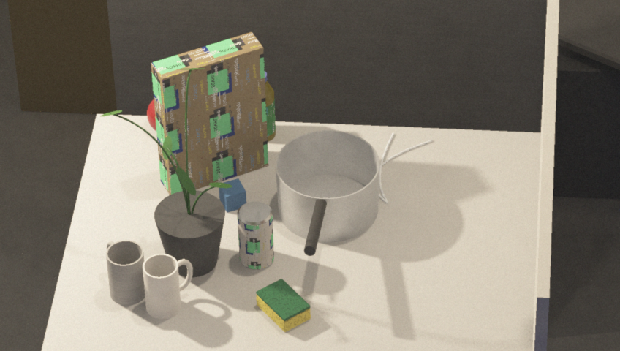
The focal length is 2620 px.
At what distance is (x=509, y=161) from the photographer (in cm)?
518.4

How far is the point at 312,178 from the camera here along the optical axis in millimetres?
5154

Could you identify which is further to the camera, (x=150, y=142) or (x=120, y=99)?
(x=120, y=99)

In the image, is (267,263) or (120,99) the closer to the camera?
(267,263)

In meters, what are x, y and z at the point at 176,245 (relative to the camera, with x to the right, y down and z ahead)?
(-0.249, 0.130, 4.888)

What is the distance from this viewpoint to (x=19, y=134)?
6570 mm

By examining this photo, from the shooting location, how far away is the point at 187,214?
4.91 meters

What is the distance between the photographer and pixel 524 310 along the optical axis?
4.87m

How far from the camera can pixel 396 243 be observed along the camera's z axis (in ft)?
16.46

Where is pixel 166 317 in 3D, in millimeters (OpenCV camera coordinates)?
(-267, 264, 4874)

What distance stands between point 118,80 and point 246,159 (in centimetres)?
55.1

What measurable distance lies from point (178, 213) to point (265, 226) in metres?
0.17

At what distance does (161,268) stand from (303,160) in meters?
0.41

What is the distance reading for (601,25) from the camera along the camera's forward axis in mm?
6109

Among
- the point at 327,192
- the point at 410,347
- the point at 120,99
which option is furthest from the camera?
the point at 120,99

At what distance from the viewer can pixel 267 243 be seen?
4932 mm

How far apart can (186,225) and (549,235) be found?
85.2 cm
